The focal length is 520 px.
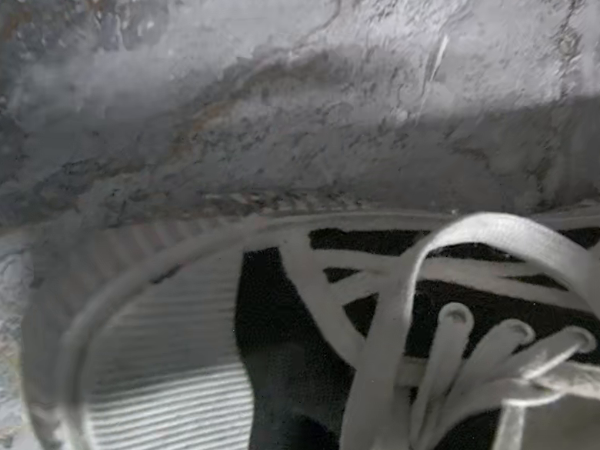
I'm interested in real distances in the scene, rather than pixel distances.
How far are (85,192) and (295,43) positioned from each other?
0.234 ft

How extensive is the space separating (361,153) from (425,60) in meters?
0.036

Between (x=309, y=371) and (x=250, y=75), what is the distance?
83 mm

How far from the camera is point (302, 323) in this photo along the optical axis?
0.135 meters

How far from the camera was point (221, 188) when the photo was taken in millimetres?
164

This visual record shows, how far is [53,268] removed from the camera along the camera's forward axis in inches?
6.21

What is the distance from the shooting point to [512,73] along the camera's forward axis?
0.590 feet

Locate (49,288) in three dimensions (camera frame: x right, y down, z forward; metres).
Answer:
(-0.063, 0.017, 0.151)

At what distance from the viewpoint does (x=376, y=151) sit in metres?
0.173

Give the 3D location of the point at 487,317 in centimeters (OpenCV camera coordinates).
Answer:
(4.7, 2.1, 12.1)

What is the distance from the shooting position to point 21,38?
15.0 cm

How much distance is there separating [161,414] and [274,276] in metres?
0.044

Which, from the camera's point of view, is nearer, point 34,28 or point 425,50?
point 34,28

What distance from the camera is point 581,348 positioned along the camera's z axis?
10.3cm

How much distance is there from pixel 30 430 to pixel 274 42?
127 millimetres

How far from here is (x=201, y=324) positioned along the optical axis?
0.141 meters

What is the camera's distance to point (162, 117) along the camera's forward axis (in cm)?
15.9

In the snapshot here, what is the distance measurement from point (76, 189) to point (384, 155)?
9.0 cm

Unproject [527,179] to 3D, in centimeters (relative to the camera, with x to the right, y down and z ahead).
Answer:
(8.8, -1.7, 18.8)
